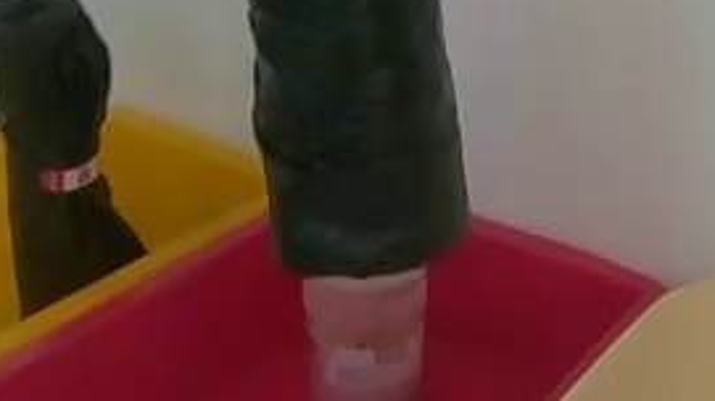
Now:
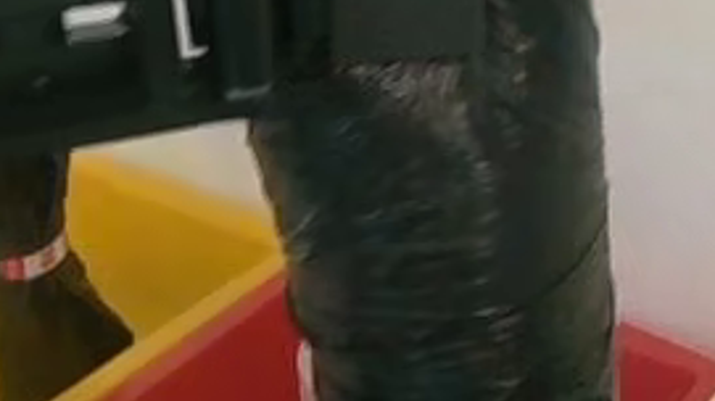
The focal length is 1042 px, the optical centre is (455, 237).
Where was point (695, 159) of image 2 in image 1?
[645, 107]
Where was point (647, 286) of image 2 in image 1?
[602, 221]
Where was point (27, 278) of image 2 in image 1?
[65, 190]
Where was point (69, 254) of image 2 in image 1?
[101, 176]
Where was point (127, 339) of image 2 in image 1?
[142, 251]
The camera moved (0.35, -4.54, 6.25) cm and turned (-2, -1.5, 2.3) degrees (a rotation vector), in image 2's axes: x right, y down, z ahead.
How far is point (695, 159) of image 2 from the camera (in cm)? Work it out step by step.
Same point in image 1: (645, 107)
Lens distortion: small
With the camera's turn undone = (645, 107) rotated by (2, 1.5, -2.3) degrees = (668, 61)
Shift in y = 61 - 159 = -98 px
Pixels from centre = 61 - 237 = -176 px
Depth = (focal length * move down - pixels from centre * move ahead) / shift = (1042 * (-4.54) - (-176) * 6.25) / (-98) = (-4730.68 - (-1100)) / (-98) = -3630.68 / (-98) = 37.0 cm
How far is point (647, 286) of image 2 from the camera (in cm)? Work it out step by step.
Same point in image 1: (602, 221)
Lens distortion: small
With the camera's turn undone = (602, 221) rotated by (2, 1.5, -2.3) degrees = (629, 178)
Shift in y = 178 - 286 = -108 px
Pixels from centre = 178 - 237 = -59 px
Depth = (focal length * move down - pixels from centre * move ahead) / shift = (1042 * (-4.54) - (-59) * 6.25) / (-108) = (-4730.68 - (-368.75)) / (-108) = -4361.93 / (-108) = 40.4 cm
